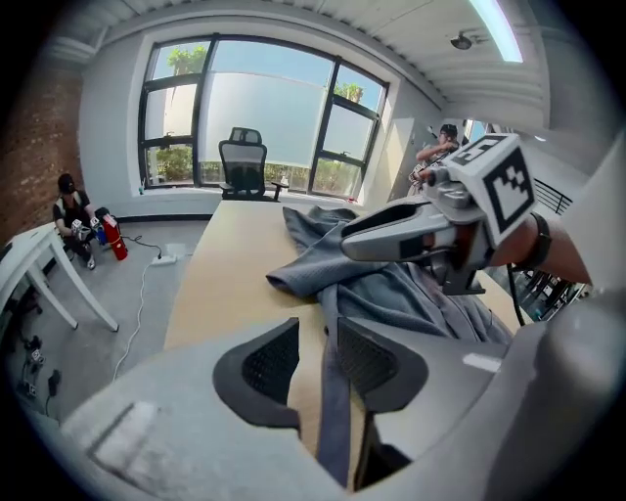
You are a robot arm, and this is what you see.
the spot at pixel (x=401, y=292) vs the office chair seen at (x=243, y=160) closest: The spot at pixel (x=401, y=292).
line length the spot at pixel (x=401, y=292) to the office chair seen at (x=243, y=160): 5.4 feet.
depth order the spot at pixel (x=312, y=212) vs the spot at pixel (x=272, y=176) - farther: The spot at pixel (x=272, y=176).
